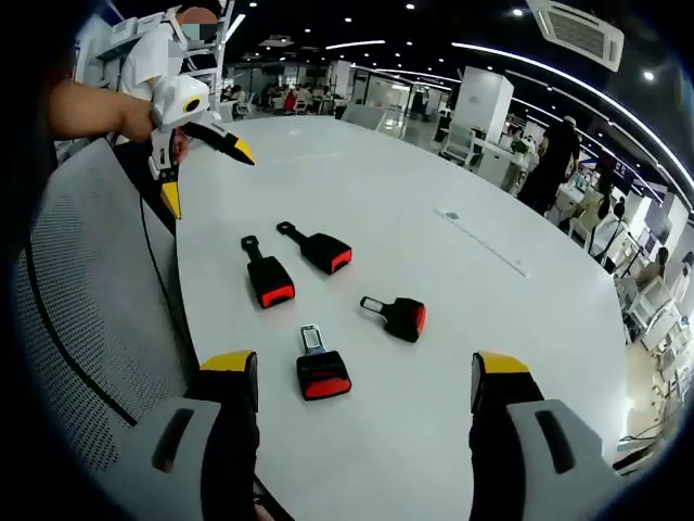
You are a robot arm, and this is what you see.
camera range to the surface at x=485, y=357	9.3 cm.
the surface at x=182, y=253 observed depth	31.4 cm.
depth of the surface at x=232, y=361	8.9 cm.
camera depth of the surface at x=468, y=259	46.4 cm.
